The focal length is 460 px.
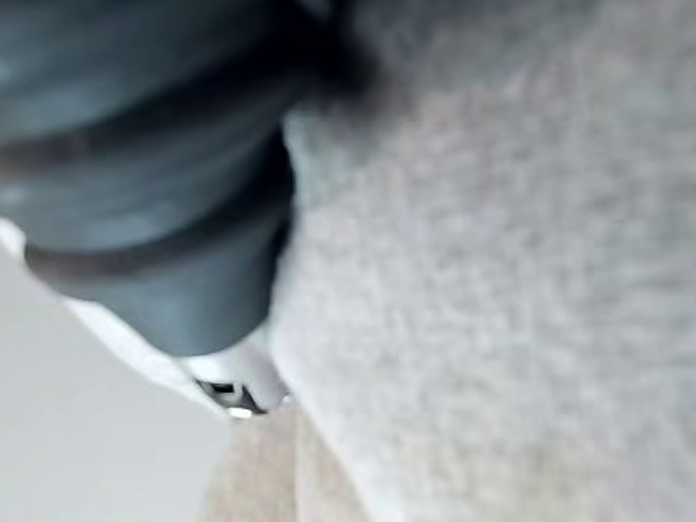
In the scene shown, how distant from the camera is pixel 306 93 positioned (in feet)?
0.249

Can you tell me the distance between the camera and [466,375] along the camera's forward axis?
0.066 metres

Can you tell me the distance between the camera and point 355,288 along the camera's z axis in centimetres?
7.4

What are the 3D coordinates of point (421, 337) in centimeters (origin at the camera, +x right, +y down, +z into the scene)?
(1.1, 1.1, 6.9)

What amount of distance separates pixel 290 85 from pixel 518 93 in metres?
0.030

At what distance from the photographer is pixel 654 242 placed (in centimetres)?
5.7

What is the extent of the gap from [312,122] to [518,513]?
6.5cm

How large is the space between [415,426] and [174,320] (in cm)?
4.2

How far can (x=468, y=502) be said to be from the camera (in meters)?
0.066

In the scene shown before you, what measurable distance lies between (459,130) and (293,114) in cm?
2.7

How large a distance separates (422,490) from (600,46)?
64 mm

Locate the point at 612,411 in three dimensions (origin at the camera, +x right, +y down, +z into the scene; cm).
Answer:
(3.1, 1.8, 5.7)

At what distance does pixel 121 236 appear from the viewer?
6.1 cm

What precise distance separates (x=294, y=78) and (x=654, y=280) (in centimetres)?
5.2

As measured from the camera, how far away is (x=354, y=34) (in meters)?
0.072

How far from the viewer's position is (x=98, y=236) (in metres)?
0.060

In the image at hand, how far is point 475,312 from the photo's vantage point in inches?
2.54

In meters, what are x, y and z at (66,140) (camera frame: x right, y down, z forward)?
(-0.033, -0.014, 0.052)
